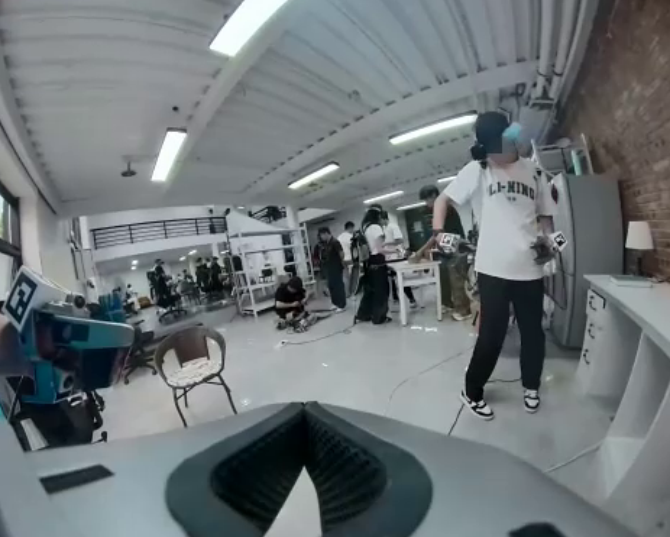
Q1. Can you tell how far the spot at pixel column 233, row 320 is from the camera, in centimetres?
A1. Roughly 410.6 centimetres

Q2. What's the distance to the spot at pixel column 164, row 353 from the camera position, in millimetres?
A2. Roughly 1262 millimetres

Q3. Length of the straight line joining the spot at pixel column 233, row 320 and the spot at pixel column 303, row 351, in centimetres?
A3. Roughly 240.3 centimetres

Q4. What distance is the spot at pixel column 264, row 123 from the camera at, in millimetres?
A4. Roughly 2524 millimetres

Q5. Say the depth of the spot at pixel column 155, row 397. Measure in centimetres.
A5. Roughly 150.1 centimetres

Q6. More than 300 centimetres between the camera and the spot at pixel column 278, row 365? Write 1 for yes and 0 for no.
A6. 0

